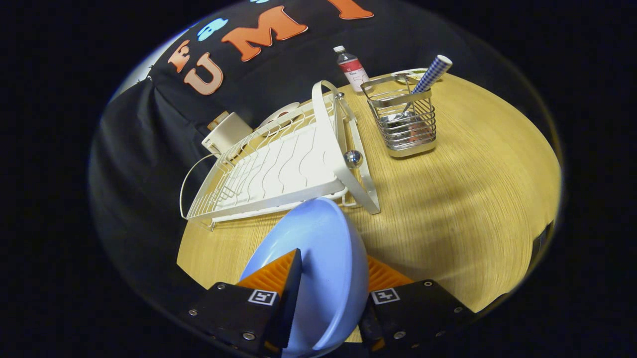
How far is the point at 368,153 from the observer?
23.4 centimetres

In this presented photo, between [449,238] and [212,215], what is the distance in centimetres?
33.3

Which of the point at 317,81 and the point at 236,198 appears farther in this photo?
the point at 317,81

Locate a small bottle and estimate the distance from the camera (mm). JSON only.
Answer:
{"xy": [351, 68], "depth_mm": 304}

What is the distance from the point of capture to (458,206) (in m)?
0.12

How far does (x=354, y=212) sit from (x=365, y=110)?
276mm

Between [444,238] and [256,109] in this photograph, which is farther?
[256,109]

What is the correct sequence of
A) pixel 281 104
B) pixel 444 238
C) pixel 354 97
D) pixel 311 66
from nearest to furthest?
pixel 444 238 → pixel 354 97 → pixel 311 66 → pixel 281 104

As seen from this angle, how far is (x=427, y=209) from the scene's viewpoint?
0.467 ft

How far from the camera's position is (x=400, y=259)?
12.8cm

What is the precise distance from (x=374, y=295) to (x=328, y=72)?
78.2 centimetres

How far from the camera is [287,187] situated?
272 mm

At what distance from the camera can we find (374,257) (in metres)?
0.14

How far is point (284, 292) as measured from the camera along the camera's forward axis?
0.08m

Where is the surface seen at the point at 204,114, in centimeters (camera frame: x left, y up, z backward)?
(73.1, 50.0, -70.5)

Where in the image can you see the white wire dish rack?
(278, 169)

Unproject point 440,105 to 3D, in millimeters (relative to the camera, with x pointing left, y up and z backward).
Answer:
(-229, 179, -217)

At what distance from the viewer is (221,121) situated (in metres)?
0.52

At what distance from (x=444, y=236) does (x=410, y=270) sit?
0.160ft

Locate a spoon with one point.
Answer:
(431,75)

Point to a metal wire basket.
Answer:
[407, 125]

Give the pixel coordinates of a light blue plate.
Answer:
(326, 253)

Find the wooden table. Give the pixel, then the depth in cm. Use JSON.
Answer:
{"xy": [463, 199], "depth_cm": 12.3}
